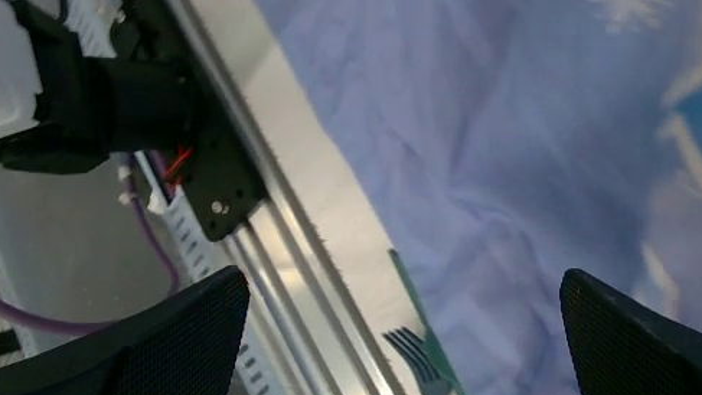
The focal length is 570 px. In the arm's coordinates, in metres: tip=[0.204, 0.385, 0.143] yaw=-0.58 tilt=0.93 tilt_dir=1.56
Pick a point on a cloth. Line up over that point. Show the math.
Cloth: pixel (593, 67)
Spot straight below the gripper: (570, 219)
Gap right in the image ≈ 0.009 m
Gap up in the image ≈ 0.065 m
Image right, in the arm's axes = (cos(yaw), sin(yaw)) = (cos(-0.58), sin(-0.58)) = (0.836, -0.548)
Image up, in the arm's axes = (-sin(yaw), cos(yaw)) = (0.548, 0.836)
Move = gap right * image right + gap up * image up = 0.009 * (0.836, -0.548) + 0.065 * (0.548, 0.836) = (0.043, 0.049) m
New position = tip + move = (0.204, 0.385) + (0.043, 0.049) = (0.247, 0.434) m
Length of the move = sqrt(0.043^2 + 0.049^2) = 0.065 m
Already lined up (within 0.02 m)? 0.065 >= 0.02, so no
